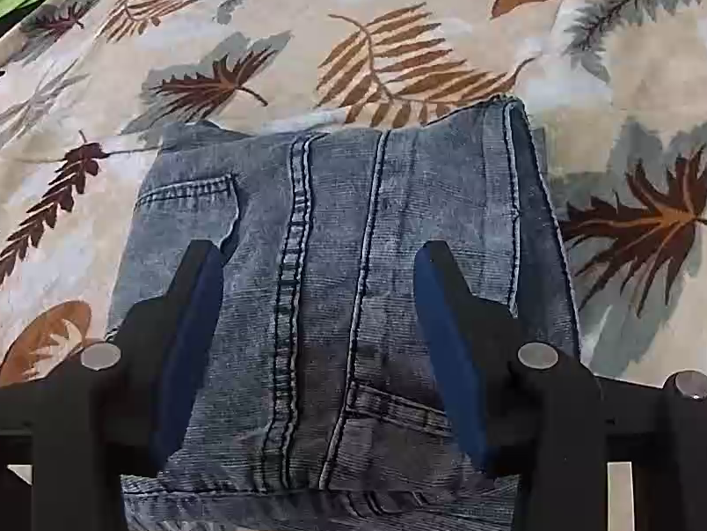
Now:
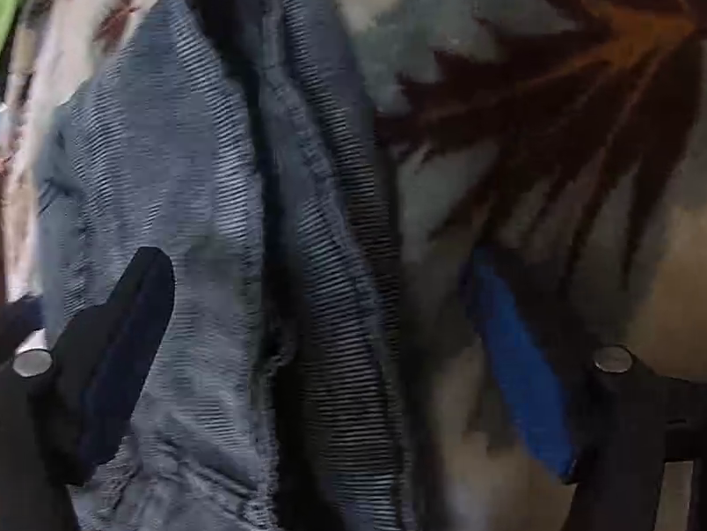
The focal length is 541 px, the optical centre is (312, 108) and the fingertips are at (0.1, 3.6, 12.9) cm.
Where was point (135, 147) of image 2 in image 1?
[434, 182]
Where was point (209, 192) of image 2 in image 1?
[479, 222]
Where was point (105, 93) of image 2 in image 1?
[419, 144]
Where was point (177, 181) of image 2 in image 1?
[453, 209]
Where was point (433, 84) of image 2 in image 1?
[587, 211]
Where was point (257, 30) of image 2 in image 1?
[526, 156]
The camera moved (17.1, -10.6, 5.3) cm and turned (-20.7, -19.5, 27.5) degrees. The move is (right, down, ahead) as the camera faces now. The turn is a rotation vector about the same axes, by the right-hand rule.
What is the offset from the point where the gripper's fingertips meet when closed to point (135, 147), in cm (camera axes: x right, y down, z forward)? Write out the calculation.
Match in image 1: (434, 182)
Lens distortion: small
With the camera's turn undone = (434, 182) rotated by (20.7, 19.5, -27.5) degrees = (631, -144)
Parallax in x = 631 - 135 = 496 px
Pixels from centre = 631 - 312 = 319 px
Depth = (focal length * move right - pixels from centre * move ahead) / parallax = (541 * 17.1 - 319 * 5.3) / 496 = (9251.1 - 1690.7) / 496 = 7560.4 / 496 = 15.2 cm
Right of the camera ≈ -5.2 cm
Down from the camera ≈ 1.1 cm
Offset = (right, down, depth) - fingertips = (-5.2, 1.1, 15.2) - (0.1, 3.6, 12.9) = (-5.3, -2.5, 2.3) cm
Would the fingertips close on that exact spot? no
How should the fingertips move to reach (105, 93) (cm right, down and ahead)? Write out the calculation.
Match in image 1: (419, 144)
Lens distortion: small
With the camera's turn undone = (419, 144) rotated by (20.7, 19.5, -27.5) degrees = (595, -177)
Parallax in x = 595 - 105 = 490 px
Pixels from centre = 595 - 312 = 283 px
Depth = (focal length * move right - pixels from centre * move ahead) / parallax = (541 * 17.1 - 283 * 5.3) / 490 = (9251.1 - 1499.9) / 490 = 7751.2 / 490 = 15.8 cm
Right of the camera ≈ -6.4 cm
Down from the camera ≈ -0.5 cm
Offset = (right, down, depth) - fingertips = (-6.4, -0.5, 15.8) - (0.1, 3.6, 12.9) = (-6.5, -4.1, 2.9) cm
Would the fingertips close on that exact spot? no
